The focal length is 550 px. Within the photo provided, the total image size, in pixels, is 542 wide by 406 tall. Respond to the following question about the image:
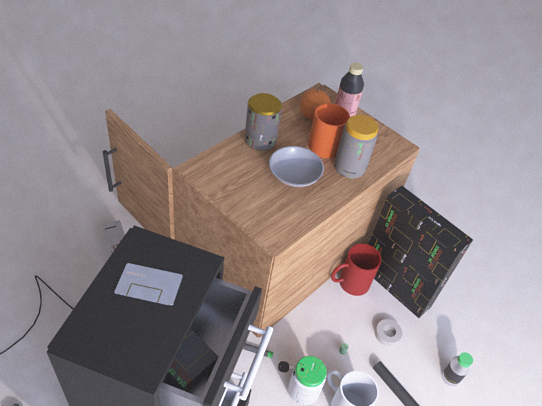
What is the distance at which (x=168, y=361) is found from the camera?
0.73m

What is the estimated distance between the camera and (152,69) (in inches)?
75.36

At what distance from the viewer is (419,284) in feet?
4.26

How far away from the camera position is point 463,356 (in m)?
1.20

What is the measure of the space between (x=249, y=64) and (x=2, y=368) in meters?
1.29

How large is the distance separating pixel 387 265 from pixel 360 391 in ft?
1.04

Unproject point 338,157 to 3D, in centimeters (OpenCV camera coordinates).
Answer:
(14.5, -9.9, 118.7)

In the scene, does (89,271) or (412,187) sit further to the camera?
(412,187)

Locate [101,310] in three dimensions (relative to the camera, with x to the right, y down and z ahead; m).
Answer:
(-0.236, 0.150, 0.766)

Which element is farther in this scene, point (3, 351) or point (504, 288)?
point (504, 288)

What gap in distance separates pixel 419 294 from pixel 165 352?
2.505 ft

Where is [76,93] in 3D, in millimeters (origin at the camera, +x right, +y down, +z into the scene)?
(-632, -357, 1786)

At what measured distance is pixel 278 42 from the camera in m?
2.11

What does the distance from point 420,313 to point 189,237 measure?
591 millimetres

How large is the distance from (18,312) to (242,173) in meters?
0.61

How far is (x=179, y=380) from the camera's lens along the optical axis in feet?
2.54

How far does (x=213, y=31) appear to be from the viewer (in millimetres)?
2115

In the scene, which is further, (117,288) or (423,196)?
(423,196)

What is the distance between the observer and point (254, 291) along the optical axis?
831 millimetres

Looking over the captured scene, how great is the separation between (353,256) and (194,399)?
737mm

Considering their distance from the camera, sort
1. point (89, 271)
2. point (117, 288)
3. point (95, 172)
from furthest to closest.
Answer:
1. point (95, 172)
2. point (89, 271)
3. point (117, 288)

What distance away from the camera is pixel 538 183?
5.714 feet

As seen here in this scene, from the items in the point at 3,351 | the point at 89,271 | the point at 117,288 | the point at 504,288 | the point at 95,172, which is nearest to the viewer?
the point at 117,288
